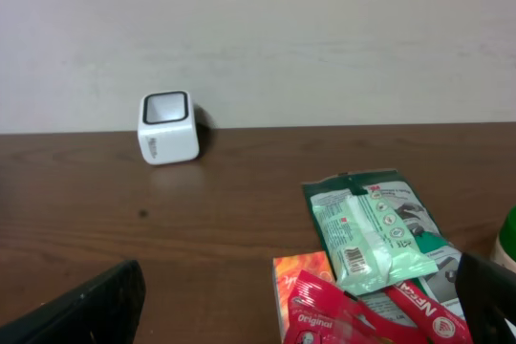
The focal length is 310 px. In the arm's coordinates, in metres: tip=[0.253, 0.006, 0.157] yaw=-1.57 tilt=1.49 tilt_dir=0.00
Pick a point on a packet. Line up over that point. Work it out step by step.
Packet: at (376, 258)
Where the gripper would land: below the picture
Error right in the picture: about 0.063 m
Error up in the picture: about 0.125 m
Picture right, in the arm's axes = (cos(yaw), sin(yaw)) = (cos(-1.57), sin(-1.57)) = (0.001, -1.000)
Picture up, in the arm's axes = (-sin(yaw), cos(yaw)) = (1.000, 0.001)
Move = error right * picture right + error up * picture up = 0.063 * (0.001, -1.000) + 0.125 * (1.000, 0.001) = (0.125, -0.063) m
Target = tip + move = (0.253, 0.006) + (0.125, -0.063) = (0.378, -0.057) m
Distance to move = sqrt(0.125^2 + (-0.063)^2) = 0.140 m
Lined up to begin with (within 0.02 m)? 0.140 >= 0.02, so no
